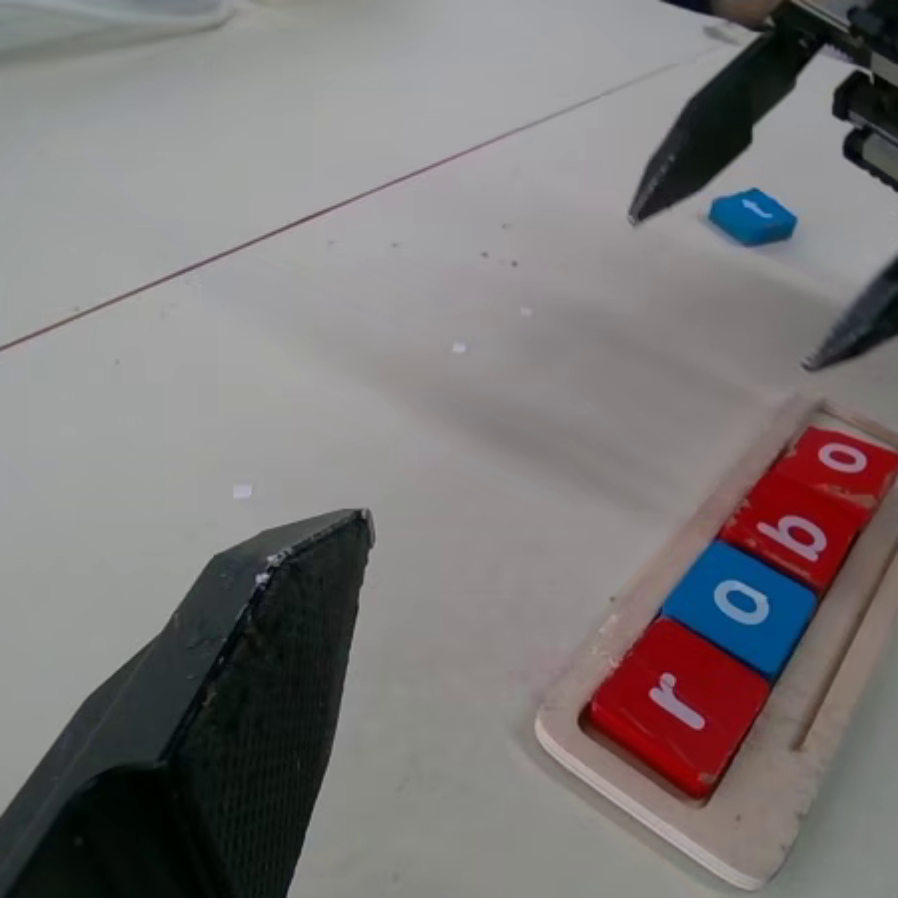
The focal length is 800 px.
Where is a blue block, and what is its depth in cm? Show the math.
Position in the image: (753, 218)
Endpoints: (714, 199), (789, 237)
Span in pixels = √((789 − 714)² + (237 − 199)²) = 84 px
Actual span ≈ 3.8 cm
Depth = focal length × actual span ÷ span in pixels = 800 × 3.8 ÷ 84 = 36.2 cm
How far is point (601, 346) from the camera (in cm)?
27.7
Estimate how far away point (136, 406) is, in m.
0.217
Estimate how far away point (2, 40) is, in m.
0.351
